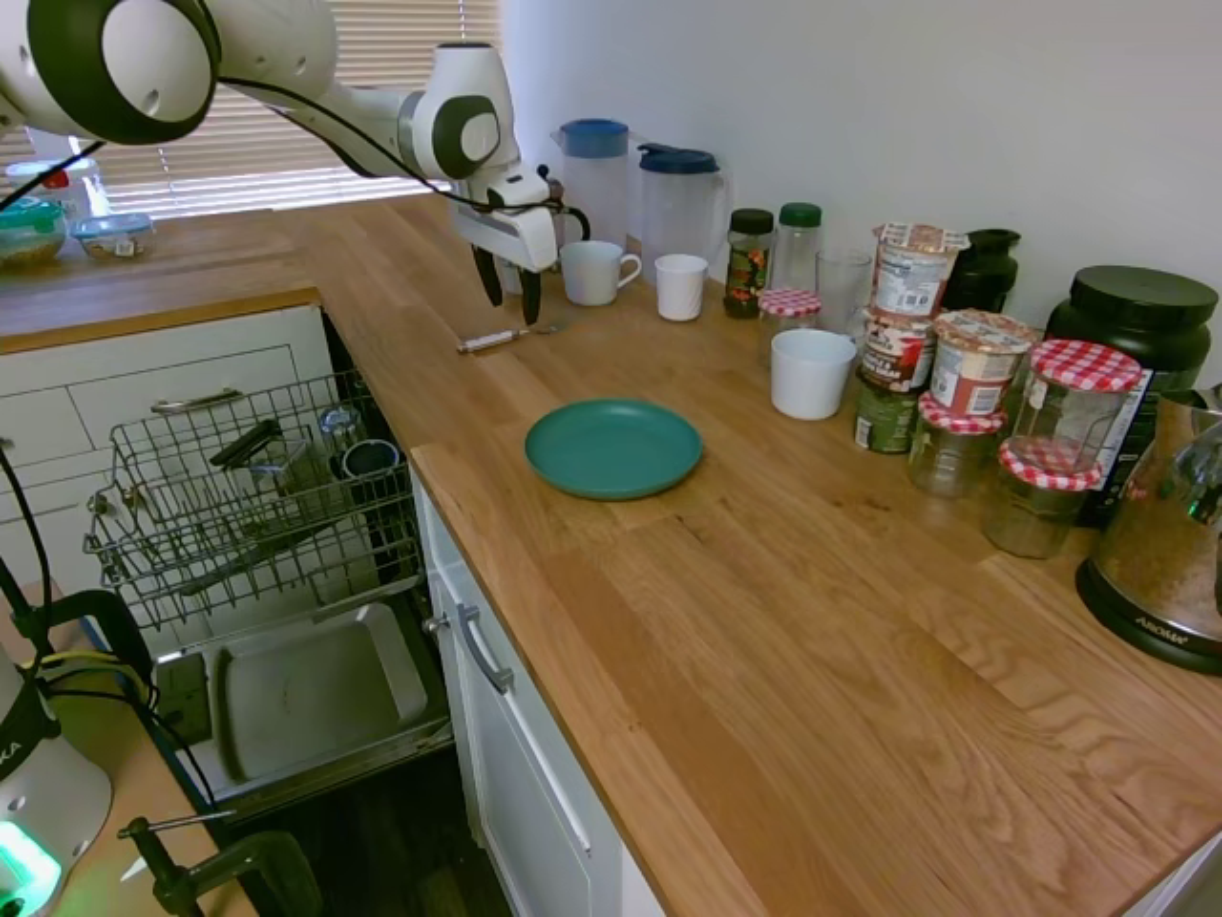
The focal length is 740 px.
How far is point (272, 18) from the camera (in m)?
0.564
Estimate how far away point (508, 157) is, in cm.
90.4
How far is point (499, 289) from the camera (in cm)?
108.1
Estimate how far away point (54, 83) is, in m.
0.438
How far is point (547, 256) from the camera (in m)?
0.936
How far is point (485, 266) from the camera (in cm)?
104.9
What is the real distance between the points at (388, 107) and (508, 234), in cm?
20.1
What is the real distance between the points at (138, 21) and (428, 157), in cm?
38.1
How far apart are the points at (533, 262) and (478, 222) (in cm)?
12.3
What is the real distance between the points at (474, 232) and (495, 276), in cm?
7.5
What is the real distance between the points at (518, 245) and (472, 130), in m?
0.160
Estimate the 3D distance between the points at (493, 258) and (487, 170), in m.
0.167
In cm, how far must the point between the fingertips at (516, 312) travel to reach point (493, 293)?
4.6
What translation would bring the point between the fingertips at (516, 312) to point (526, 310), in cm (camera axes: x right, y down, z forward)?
1.9, 0.7, -4.9
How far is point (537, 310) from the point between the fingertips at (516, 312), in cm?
5.4
